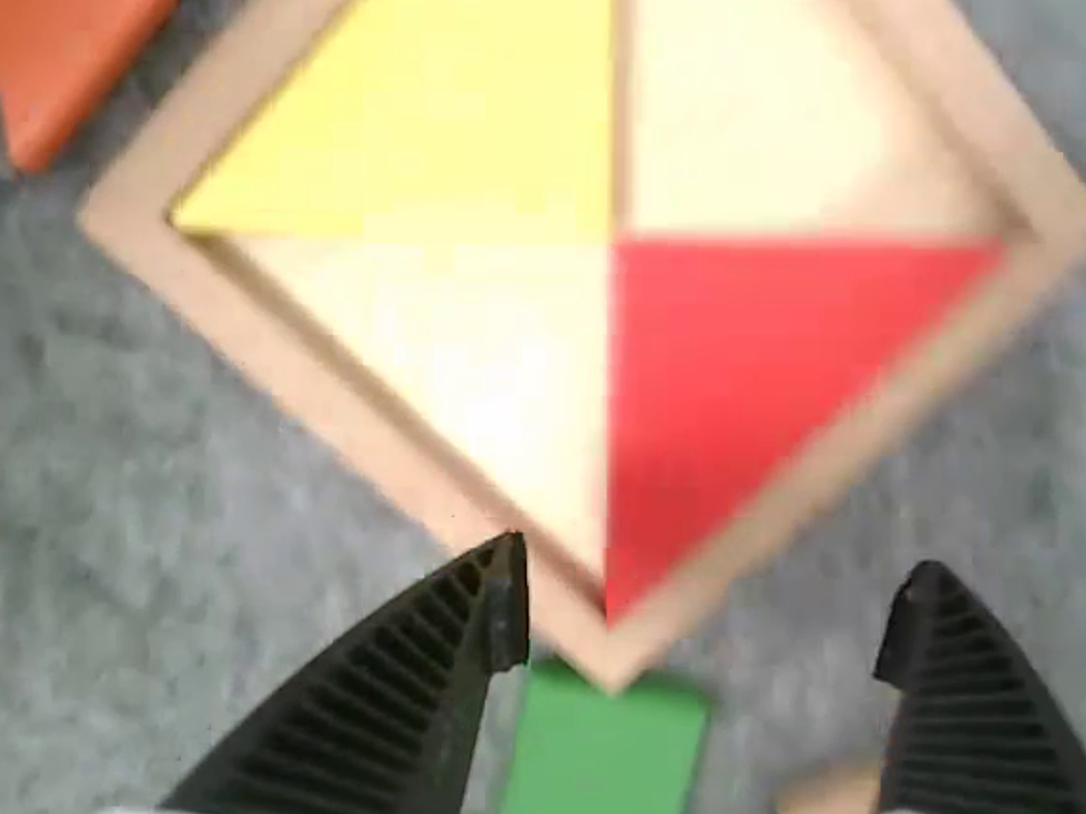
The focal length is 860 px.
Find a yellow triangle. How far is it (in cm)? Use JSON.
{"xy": [447, 113], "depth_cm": 13.4}
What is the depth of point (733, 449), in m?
0.155
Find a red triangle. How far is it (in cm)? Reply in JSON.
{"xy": [748, 341], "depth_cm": 15.0}
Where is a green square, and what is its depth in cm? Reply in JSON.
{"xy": [603, 767], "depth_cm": 16.8}
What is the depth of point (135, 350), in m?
0.148
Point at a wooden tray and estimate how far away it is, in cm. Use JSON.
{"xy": [967, 168], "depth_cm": 14.9}
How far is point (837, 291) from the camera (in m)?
0.148
